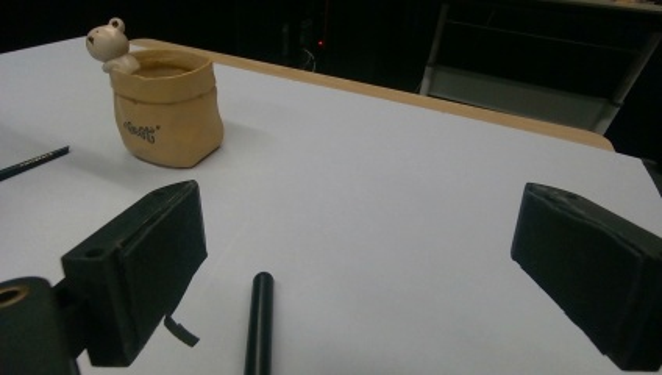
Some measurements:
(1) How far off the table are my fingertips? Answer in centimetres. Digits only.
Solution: 9.0
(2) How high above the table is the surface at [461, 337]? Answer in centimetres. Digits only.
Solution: 0.0
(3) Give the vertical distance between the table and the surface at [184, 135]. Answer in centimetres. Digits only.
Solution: 3.0
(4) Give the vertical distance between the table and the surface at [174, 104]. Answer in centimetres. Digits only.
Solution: 5.6
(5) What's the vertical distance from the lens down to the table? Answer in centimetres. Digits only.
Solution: 16.2
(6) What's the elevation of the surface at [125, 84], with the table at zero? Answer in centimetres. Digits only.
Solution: 6.9
